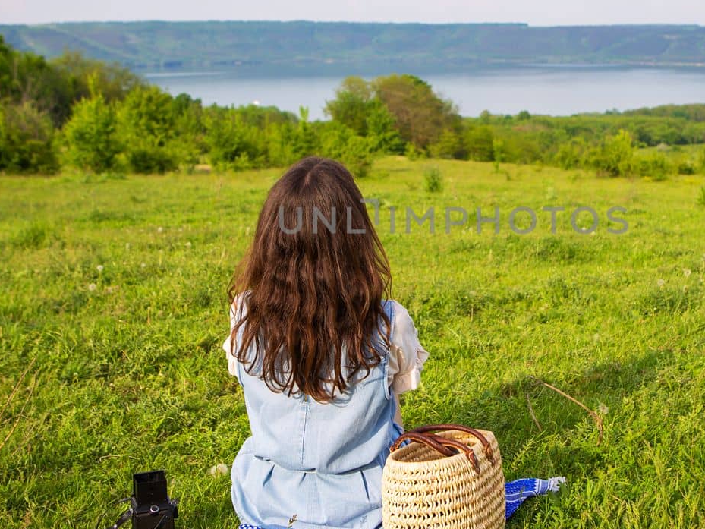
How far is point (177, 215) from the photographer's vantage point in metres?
12.1

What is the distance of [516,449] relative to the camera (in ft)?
11.7

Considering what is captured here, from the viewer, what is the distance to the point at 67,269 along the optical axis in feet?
24.0

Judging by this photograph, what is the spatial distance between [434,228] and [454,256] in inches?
97.9

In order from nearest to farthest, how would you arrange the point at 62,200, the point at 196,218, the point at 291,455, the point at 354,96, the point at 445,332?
the point at 291,455, the point at 445,332, the point at 196,218, the point at 62,200, the point at 354,96

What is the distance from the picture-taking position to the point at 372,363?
8.61 feet

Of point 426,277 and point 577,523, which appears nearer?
point 577,523

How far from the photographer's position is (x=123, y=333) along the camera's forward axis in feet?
18.1

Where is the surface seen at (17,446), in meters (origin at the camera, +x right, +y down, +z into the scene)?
(-1.69, 0.92, 3.93)

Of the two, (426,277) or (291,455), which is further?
(426,277)

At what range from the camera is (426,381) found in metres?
4.57

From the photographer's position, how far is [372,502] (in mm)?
2712

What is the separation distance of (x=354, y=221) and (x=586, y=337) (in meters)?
3.21

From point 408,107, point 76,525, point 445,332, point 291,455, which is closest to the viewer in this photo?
point 291,455

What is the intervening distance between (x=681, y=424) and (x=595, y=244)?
17.5ft

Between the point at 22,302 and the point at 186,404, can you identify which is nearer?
the point at 186,404

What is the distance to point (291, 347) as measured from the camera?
256 cm

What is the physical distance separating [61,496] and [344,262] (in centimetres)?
196

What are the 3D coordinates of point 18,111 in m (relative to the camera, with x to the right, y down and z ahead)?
(-16.47, -7.75, 37.02)

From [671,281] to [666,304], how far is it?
78 centimetres

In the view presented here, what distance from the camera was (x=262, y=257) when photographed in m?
2.60

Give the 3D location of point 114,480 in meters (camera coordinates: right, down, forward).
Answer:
(-1.15, 1.05, 3.71)

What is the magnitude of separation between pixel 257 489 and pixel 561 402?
78.5 inches
